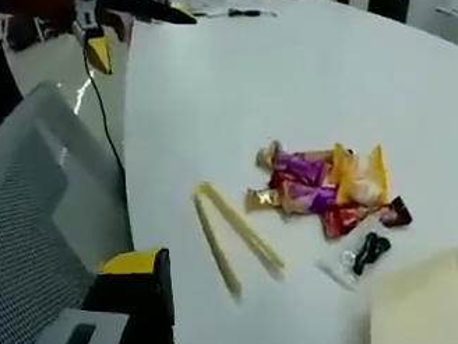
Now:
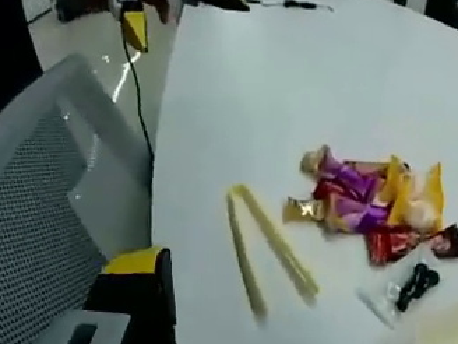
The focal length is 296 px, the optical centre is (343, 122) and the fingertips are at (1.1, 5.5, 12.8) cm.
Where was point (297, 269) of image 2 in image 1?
[263, 250]
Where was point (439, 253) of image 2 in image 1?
[387, 223]
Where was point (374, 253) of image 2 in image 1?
[329, 229]
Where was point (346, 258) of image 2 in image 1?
[304, 235]
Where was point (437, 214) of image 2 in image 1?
[381, 189]
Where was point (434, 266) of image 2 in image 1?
[384, 233]
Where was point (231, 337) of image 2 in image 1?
[213, 316]
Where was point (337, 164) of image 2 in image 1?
[287, 156]
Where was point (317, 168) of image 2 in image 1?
[270, 161]
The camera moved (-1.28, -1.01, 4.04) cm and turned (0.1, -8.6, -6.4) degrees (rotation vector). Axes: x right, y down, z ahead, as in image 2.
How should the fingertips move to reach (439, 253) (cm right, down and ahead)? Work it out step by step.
In image 1: (387, 223)
Lens distortion: too large to triangulate
Depth by eye ≈ 25.6 cm
Right of the camera ≈ 9.2 cm
Down from the camera ≈ 12.8 cm
From the fingertips = (right, down, depth) - fingertips = (9.2, 12.8, 25.6) - (1.1, 5.5, 12.8) = (8.1, 7.3, 12.8) cm
Between the fingers? no
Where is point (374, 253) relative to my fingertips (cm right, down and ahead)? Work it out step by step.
In image 1: (329, 229)
Lens distortion: too large to triangulate
Depth by eye ≈ 25.3 cm
Right of the camera ≈ 2.9 cm
Down from the camera ≈ 12.2 cm
From the fingertips = (right, down, depth) - fingertips = (2.9, 12.2, 25.3) - (1.1, 5.5, 12.8) = (1.8, 6.7, 12.5) cm
Between the fingers? no
